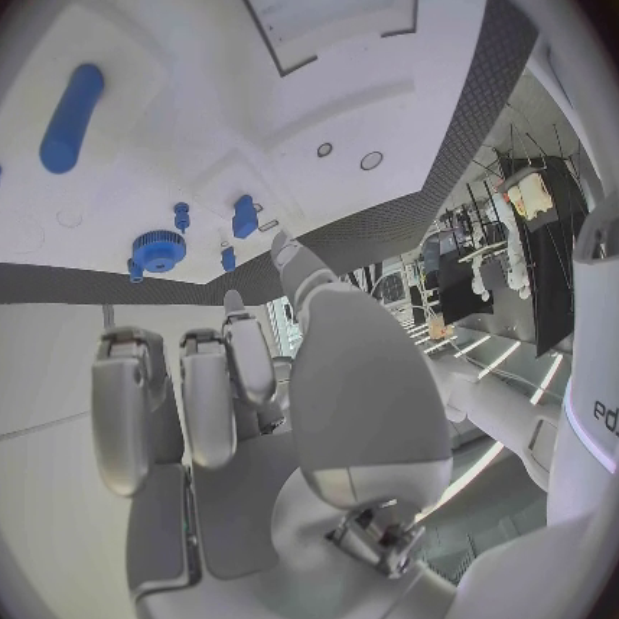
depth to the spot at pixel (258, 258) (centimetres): 32.2
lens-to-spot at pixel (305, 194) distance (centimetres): 18.7
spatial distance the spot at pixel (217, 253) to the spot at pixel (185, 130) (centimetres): 18.0
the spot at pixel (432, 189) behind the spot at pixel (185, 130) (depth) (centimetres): 15.7
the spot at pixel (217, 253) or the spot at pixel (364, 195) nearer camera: spot at pixel (364, 195)
